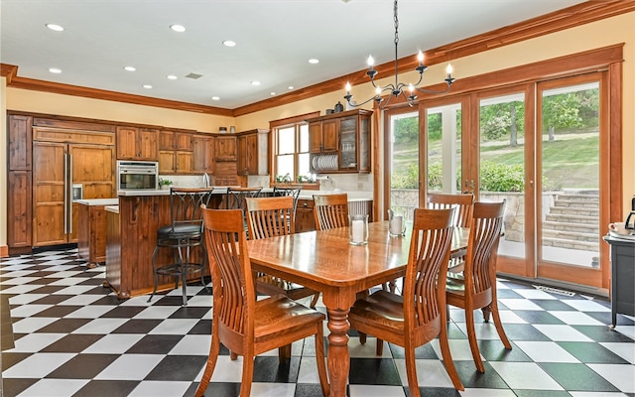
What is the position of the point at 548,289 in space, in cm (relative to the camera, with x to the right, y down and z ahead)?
(239, 94, 355)

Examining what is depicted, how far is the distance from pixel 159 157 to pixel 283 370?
5.87m

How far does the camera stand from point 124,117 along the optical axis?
21.5ft

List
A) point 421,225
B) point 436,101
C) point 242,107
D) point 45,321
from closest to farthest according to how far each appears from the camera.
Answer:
point 421,225 → point 45,321 → point 436,101 → point 242,107

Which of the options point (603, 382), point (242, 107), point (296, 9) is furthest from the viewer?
point (242, 107)

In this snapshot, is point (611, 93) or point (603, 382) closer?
point (603, 382)

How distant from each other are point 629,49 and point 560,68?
52 centimetres

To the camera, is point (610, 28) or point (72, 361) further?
point (610, 28)

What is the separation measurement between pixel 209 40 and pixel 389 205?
3240 mm

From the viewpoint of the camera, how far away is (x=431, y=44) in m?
4.18

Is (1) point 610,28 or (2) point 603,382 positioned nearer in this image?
(2) point 603,382

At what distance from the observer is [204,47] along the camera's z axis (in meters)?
4.27

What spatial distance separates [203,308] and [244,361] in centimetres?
175

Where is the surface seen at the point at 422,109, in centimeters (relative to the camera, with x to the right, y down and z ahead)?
(142, -121, 466)

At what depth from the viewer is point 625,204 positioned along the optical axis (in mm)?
3115

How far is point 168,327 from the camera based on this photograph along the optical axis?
272 cm

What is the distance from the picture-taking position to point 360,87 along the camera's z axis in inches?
209

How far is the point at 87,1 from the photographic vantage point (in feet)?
10.4

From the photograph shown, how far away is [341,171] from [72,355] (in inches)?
157

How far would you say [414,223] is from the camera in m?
1.59

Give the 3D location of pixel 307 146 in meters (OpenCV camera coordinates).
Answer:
(-0.20, -1.00, 6.56)

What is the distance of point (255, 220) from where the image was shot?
2619mm

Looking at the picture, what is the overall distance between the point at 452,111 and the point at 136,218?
392 centimetres
